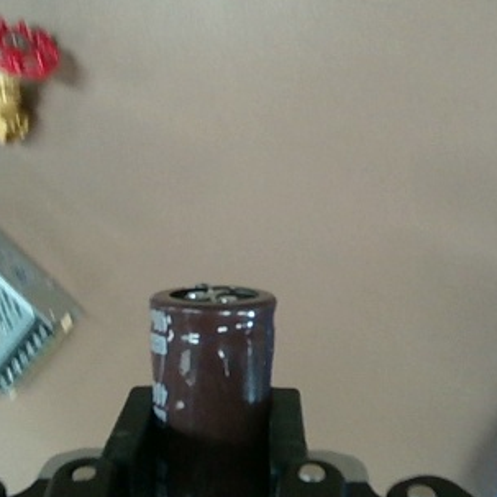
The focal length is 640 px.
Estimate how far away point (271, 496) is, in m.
0.140
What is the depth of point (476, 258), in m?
0.375
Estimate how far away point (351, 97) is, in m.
0.375
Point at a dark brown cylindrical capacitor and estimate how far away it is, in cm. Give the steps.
Location: (212, 330)
Edge pixels: (161, 433), (266, 433)
Span in pixels = 266 - 161 = 105 px
Actual span ≈ 2.3 cm
Depth = focal length × actual span / span in pixels = 640 × 2.3 / 105 = 14.0 cm
